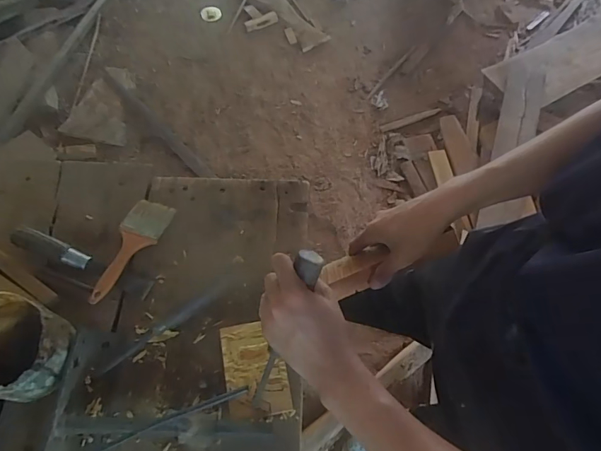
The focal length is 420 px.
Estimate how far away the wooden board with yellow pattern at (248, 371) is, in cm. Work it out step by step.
Edges: (254, 321), (269, 415)
Real size across the line of sight ≈ 13.3 cm
Size in the image = √((269 − 254)² + (415 − 321)²) = 95 px
Distance from the camera = focal length × real size ÷ size in the image = 420 × 13.3 ÷ 95 = 58.8 cm
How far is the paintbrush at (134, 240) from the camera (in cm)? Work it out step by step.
Edges: (160, 203), (88, 302)
Real size across the line of sight ≈ 19.5 cm
Size in the image = √((160 − 88)² + (302 − 203)²) = 122 px
Distance from the camera = focal length × real size ÷ size in the image = 420 × 19.5 ÷ 122 = 67.1 cm
